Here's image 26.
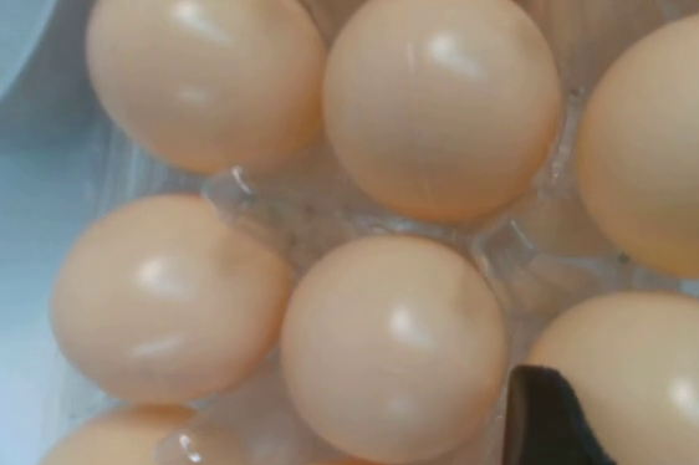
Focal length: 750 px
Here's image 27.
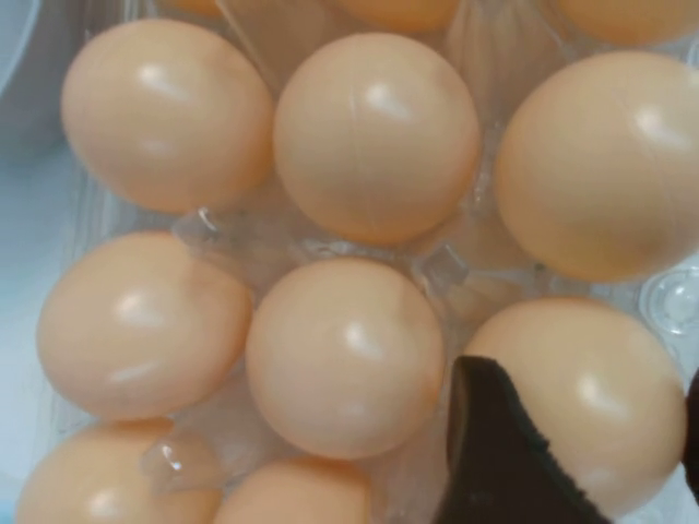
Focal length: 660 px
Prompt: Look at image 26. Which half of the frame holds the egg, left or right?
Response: left

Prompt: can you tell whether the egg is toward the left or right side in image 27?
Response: left

